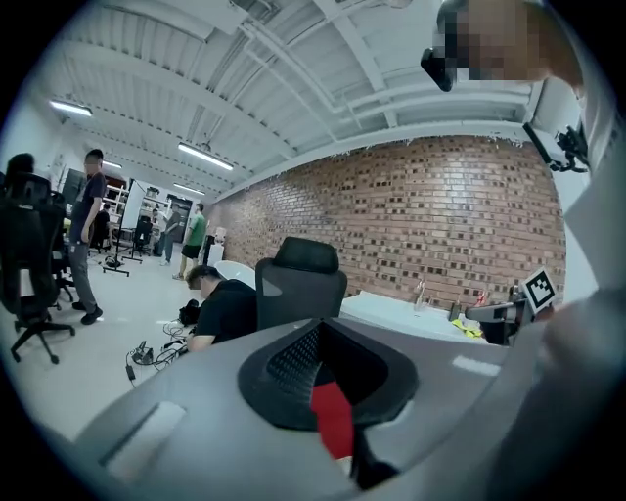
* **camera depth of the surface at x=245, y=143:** 91 inches.
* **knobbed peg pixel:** Not visible.
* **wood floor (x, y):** Not in view.
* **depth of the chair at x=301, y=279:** 30 inches.
